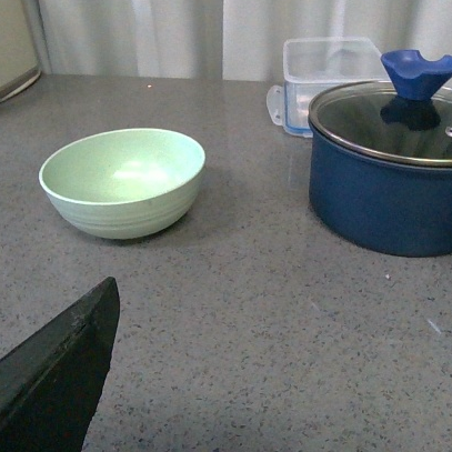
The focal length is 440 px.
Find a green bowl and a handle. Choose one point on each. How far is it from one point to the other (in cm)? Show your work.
Green bowl: at (120, 184), depth ≈ 41.7 cm
Handle: at (417, 77), depth ≈ 32.2 cm
Difference across the image ≈ 25.7 cm
Depth difference = 41.7 - 32.2 = 9.5 cm
Straight-line distance = sqrt(difference across the image^2 + depth difference^2) = sqrt(25.7^2 + 9.5^2) = 27.4 cm
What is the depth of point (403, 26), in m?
0.688
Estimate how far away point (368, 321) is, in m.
0.288
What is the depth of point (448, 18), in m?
0.647
